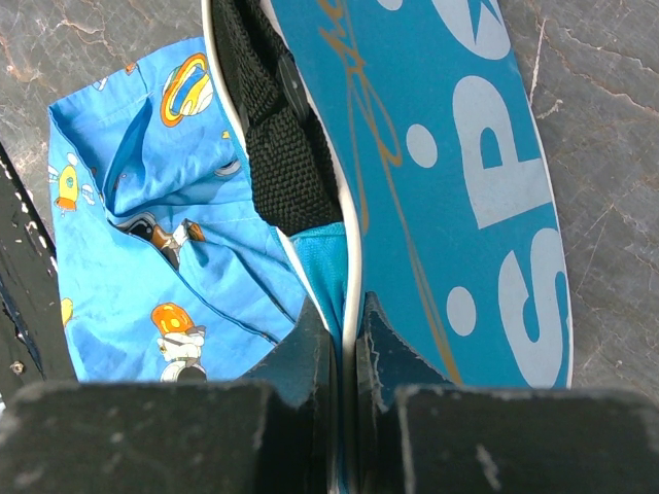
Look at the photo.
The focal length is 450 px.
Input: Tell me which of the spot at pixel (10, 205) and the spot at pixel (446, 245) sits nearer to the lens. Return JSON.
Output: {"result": "spot at pixel (446, 245)"}
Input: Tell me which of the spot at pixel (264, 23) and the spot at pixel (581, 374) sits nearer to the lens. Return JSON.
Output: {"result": "spot at pixel (264, 23)"}
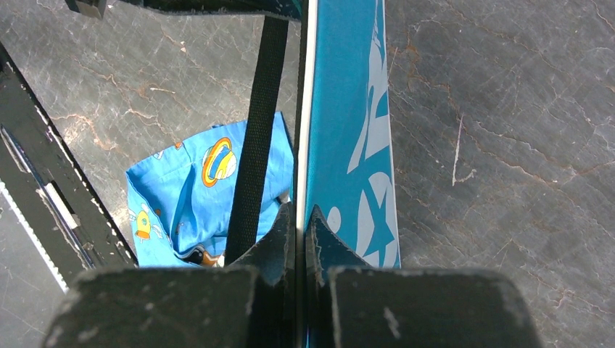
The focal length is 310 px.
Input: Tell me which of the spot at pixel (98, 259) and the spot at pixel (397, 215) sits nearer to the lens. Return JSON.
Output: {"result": "spot at pixel (397, 215)"}
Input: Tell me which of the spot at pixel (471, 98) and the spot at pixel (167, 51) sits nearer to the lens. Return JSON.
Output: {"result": "spot at pixel (471, 98)"}
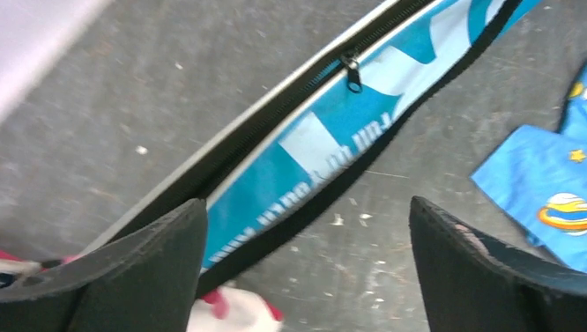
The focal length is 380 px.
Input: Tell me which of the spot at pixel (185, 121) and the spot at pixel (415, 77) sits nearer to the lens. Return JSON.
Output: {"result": "spot at pixel (415, 77)"}
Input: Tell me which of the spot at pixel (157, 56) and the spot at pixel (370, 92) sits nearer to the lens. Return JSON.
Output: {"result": "spot at pixel (370, 92)"}
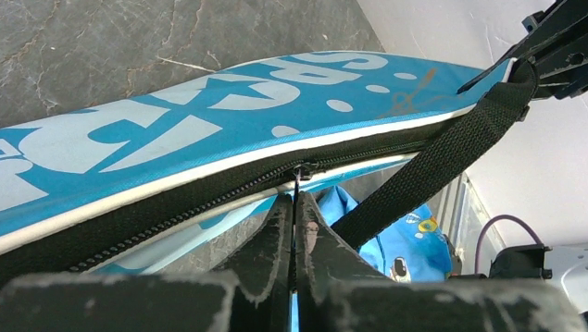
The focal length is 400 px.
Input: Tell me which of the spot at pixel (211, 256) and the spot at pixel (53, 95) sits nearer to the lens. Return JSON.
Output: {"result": "spot at pixel (53, 95)"}
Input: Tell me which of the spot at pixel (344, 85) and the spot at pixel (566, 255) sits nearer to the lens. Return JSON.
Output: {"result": "spot at pixel (344, 85)"}
